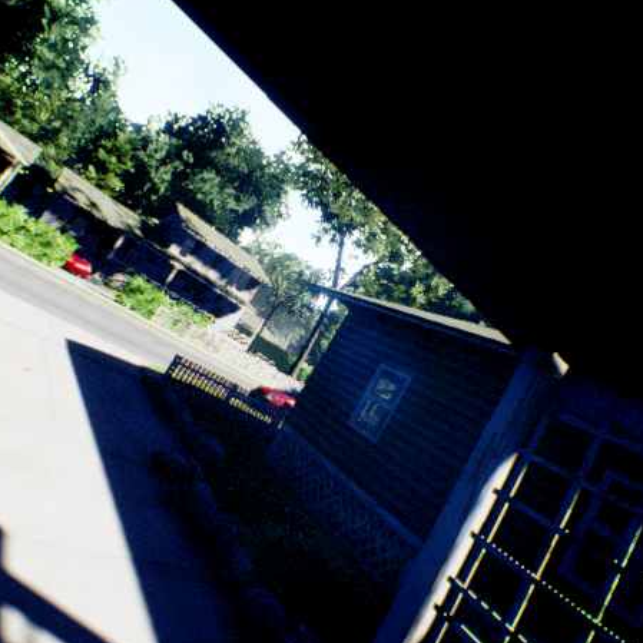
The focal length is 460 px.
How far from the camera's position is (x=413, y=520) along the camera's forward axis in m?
8.19

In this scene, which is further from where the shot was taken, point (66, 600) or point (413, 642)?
point (66, 600)

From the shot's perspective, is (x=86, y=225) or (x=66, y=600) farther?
(x=86, y=225)

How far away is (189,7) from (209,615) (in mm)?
5123

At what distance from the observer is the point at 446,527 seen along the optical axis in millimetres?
3561

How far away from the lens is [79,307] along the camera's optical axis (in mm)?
18092

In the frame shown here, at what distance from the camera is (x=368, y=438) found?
9.74m

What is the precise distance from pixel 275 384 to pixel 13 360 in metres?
25.4

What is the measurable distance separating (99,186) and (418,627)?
60055mm

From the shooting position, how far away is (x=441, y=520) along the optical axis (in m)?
3.61

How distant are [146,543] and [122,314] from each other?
2019 centimetres

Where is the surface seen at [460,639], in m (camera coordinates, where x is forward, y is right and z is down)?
(7.94, 2.38, 5.39)

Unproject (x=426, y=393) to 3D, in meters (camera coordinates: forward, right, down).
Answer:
(9.29, 2.13, 1.44)

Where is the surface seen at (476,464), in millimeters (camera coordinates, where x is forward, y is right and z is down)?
(3630, 1226, 1124)

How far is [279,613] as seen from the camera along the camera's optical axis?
4.84m

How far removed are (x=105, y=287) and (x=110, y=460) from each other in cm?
2909

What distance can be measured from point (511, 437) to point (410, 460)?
5523mm

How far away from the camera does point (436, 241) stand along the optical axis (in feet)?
9.43

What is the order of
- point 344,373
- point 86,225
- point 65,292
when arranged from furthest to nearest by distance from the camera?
point 86,225, point 65,292, point 344,373

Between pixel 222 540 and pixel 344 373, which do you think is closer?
pixel 222 540

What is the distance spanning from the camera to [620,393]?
3.51m

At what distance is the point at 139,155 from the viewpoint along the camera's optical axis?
5820 cm

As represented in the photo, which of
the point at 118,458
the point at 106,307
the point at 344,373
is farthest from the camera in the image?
the point at 106,307
